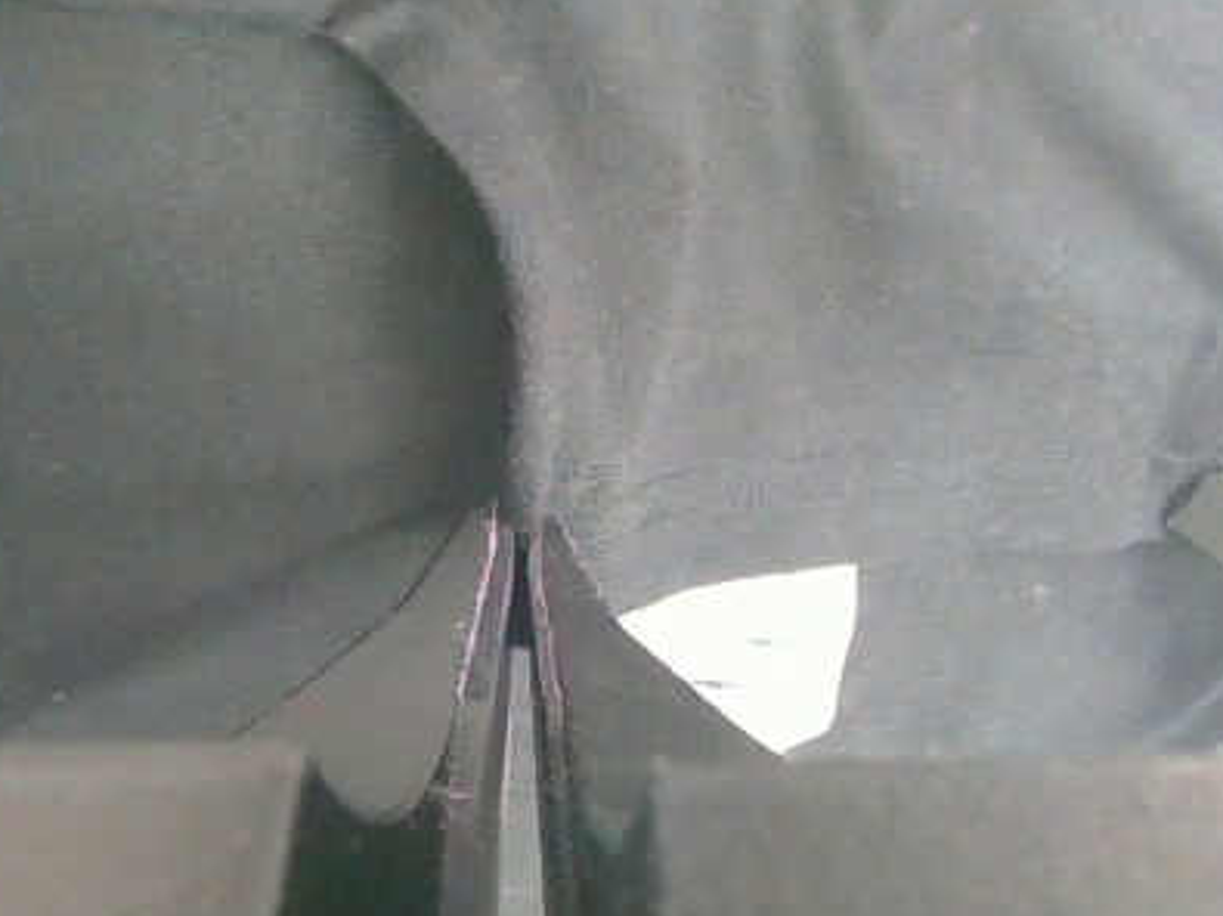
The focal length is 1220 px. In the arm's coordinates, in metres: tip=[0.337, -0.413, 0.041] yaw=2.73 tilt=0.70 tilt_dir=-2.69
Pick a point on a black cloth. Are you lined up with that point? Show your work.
Black cloth: at (874, 20)
Going straight down, the gripper lands at: (460, 496)
Error right in the picture ~ 0.064 m
Error up in the picture ~ 0.058 m
Picture right, in the arm's axes = (cos(yaw), sin(yaw)) = (cos(2.73), sin(2.73)) = (-0.916, 0.400)
Picture up, in the arm's axes = (-sin(yaw), cos(yaw)) = (-0.400, -0.916)
Move = error right * picture right + error up * picture up = 0.064 * (-0.916, 0.400) + 0.058 * (-0.400, -0.916) = (-0.082, -0.028) m
Target = tip + move = (0.337, -0.413) + (-0.082, -0.028) = (0.255, -0.441) m
Length of the move = sqrt((-0.082)**2 + (-0.028)**2) = 0.087 m
Lined up (within 0.02 m)? 0.087 >= 0.02, so no
